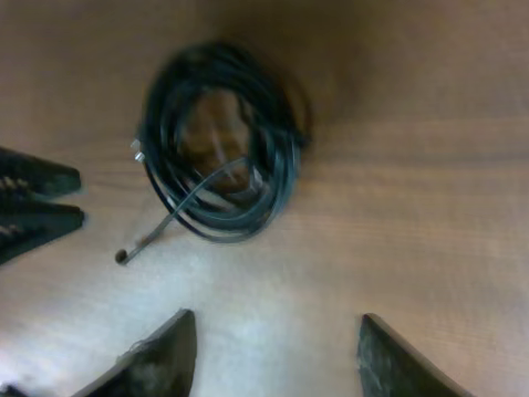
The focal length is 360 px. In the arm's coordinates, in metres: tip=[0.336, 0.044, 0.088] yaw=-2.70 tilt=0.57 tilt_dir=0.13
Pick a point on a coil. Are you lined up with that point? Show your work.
Coil: at (273, 189)
Where the gripper would land: (385, 226)
Error right in the picture ≈ -0.060 m
Error up in the picture ≈ 0.012 m
Picture right, in the arm's axes = (cos(yaw), sin(yaw)) = (cos(-2.70), sin(-2.70)) = (-0.904, -0.427)
Picture up, in the arm's axes = (-sin(yaw), cos(yaw)) = (0.427, -0.904)
Move = error right * picture right + error up * picture up = -0.060 * (-0.904, -0.427) + 0.012 * (0.427, -0.904) = (0.059, 0.015) m
New position = tip + move = (0.336, 0.044) + (0.059, 0.015) = (0.395, 0.059) m
Distance to move = sqrt(0.059^2 + 0.015^2) = 0.061 m
Lined up (within 0.02 m)? 0.061 >= 0.02, so no
